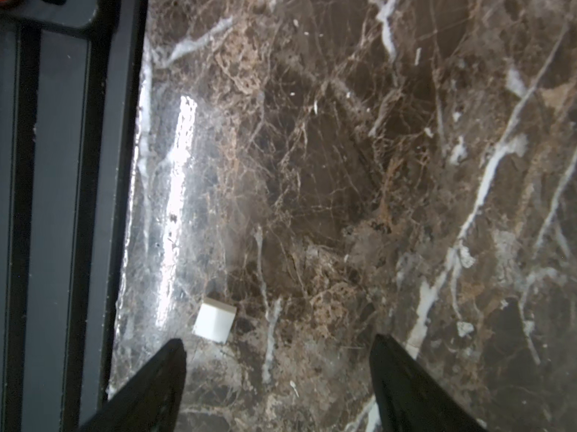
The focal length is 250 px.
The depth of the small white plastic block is 4.9 inches.
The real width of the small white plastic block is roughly 0.7 inches.
